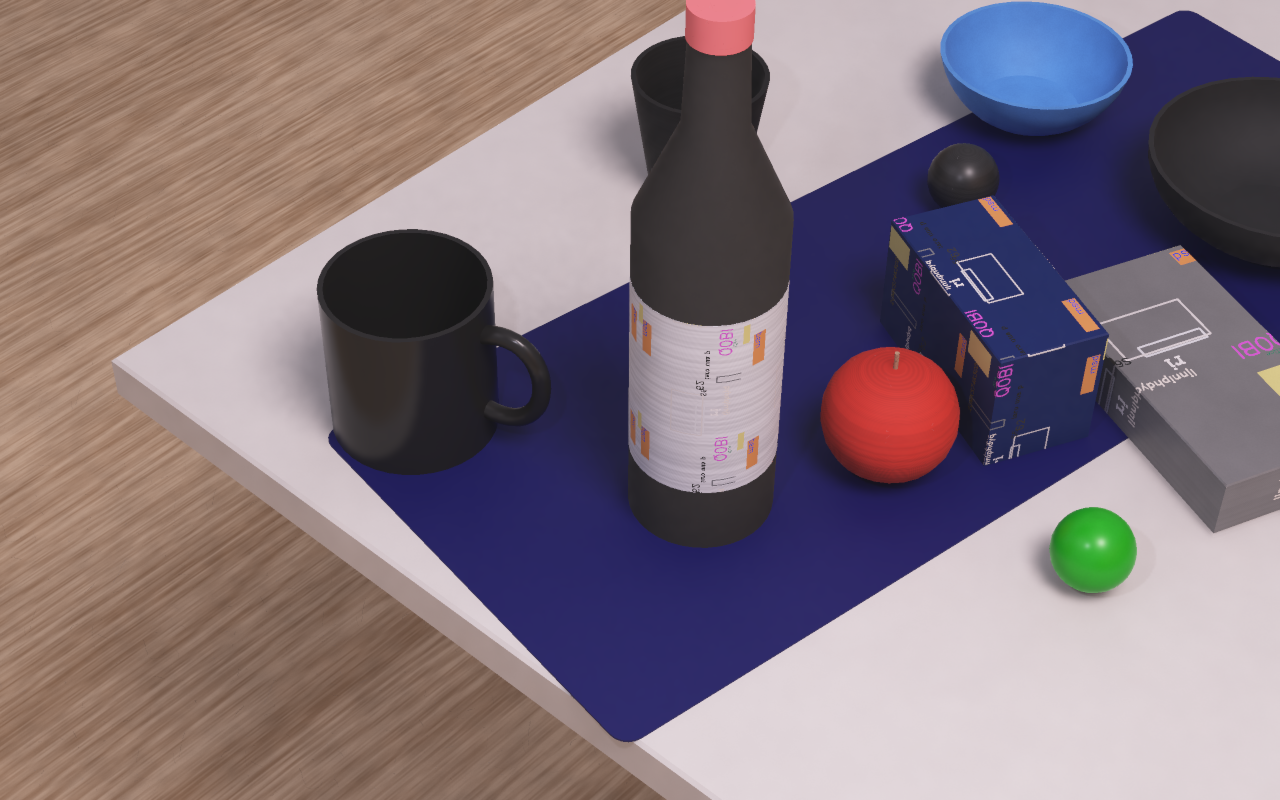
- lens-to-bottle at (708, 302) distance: 100.3 centimetres
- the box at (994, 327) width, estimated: 8.0 centimetres
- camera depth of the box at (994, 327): 112.8 centimetres
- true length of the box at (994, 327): 14.9 centimetres
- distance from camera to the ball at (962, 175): 128.7 centimetres
